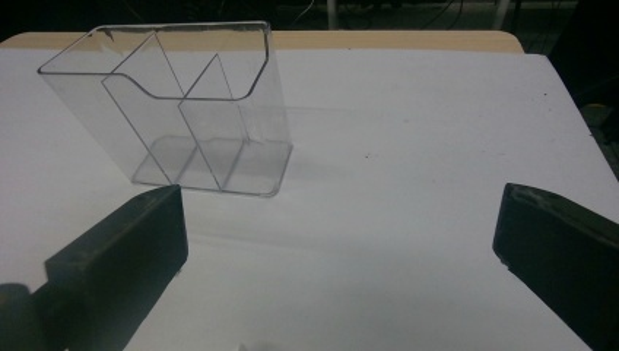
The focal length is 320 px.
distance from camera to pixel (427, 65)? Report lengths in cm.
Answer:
32.5
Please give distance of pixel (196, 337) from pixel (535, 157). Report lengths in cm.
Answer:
25.7
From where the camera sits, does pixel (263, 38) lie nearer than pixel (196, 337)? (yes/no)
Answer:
No
